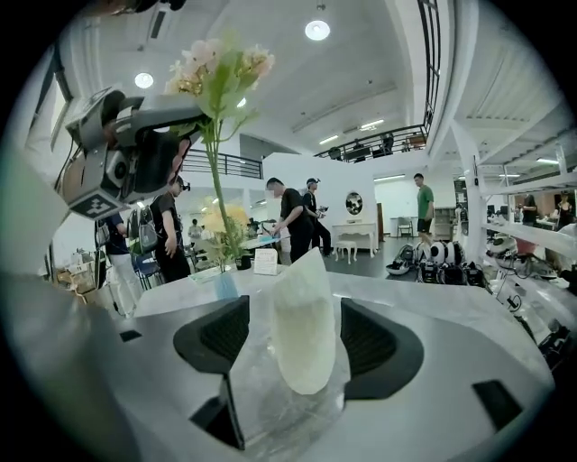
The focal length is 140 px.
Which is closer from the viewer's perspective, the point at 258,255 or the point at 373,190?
the point at 258,255

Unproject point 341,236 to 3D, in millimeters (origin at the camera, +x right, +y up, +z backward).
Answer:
(1208, -101, -3223)

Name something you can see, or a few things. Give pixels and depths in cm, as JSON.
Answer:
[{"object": "vase", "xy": [303, 334], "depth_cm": 11.0}]

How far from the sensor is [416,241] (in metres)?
3.234

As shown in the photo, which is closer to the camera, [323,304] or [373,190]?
[323,304]

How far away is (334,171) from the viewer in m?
3.440

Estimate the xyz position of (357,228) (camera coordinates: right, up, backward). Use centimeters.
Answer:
(145.1, 8.9, -284.4)

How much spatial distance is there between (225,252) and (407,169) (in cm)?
532.5

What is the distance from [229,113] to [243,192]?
511.1cm

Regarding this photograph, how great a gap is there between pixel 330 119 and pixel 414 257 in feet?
23.003

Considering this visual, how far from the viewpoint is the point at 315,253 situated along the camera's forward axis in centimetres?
11.9

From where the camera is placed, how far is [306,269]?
4.39 inches

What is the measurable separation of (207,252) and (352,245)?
8.384 feet

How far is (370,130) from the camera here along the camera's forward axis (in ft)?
18.335

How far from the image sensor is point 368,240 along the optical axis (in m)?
2.811

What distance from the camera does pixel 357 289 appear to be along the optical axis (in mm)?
394

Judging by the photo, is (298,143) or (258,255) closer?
(258,255)

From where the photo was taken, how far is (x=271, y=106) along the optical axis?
4.499 meters
